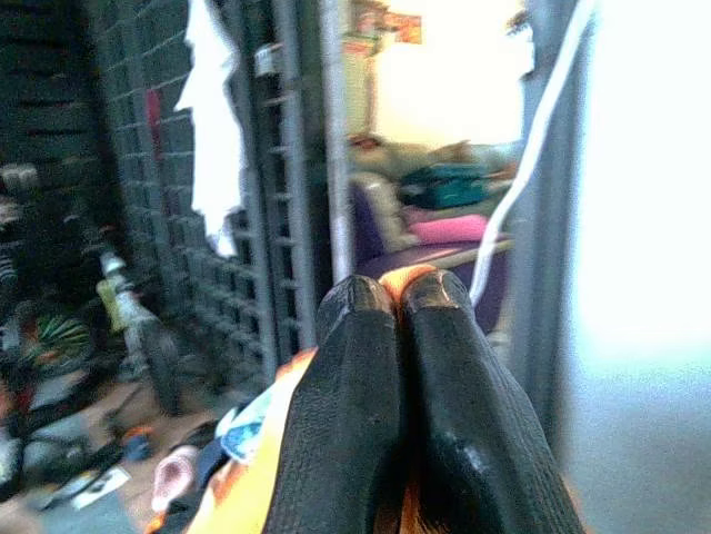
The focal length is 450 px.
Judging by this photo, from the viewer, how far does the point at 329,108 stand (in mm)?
1085

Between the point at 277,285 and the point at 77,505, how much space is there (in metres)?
0.76

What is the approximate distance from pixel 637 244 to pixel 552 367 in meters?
0.23

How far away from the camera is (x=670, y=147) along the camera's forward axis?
1.936ft

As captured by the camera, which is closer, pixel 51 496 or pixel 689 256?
pixel 689 256

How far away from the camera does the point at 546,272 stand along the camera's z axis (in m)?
0.69

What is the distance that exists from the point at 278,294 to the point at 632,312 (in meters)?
0.86

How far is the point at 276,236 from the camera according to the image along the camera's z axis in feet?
3.96

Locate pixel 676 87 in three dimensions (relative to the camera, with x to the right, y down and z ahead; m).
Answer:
(0.407, -0.224, 0.573)

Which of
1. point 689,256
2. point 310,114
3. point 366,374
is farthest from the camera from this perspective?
point 310,114

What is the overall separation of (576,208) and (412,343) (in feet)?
2.25

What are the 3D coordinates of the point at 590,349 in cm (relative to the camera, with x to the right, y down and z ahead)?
(37.1, 13.8, 71.3)

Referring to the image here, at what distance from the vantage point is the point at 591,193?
2.184 ft

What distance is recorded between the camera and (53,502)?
45.83 inches

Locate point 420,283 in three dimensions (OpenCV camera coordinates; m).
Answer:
(0.012, 0.004, 0.086)

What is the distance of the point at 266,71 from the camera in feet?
3.51

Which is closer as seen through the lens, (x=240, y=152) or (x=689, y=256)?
(x=689, y=256)

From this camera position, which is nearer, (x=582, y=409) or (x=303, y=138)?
(x=582, y=409)

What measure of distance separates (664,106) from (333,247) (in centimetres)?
76.5

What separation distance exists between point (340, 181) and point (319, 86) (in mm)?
230

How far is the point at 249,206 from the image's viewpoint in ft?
4.06

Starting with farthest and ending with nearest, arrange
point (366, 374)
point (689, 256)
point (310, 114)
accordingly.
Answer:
point (310, 114) → point (689, 256) → point (366, 374)

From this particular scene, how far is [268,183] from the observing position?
1176 millimetres
